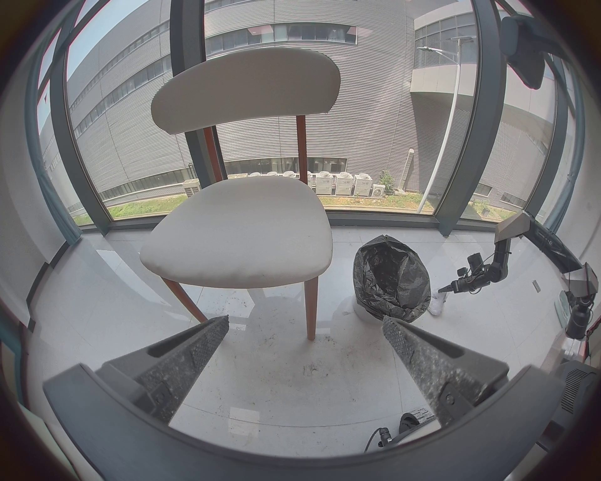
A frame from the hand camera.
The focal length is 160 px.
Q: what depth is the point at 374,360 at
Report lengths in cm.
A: 45.7 centimeters
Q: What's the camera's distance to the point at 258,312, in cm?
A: 60.1 centimeters
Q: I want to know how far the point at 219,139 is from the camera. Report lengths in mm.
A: 709 millimeters
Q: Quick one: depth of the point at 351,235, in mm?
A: 925 millimeters
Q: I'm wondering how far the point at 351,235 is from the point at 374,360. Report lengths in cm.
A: 65.1 centimeters
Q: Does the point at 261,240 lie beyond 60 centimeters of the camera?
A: nope
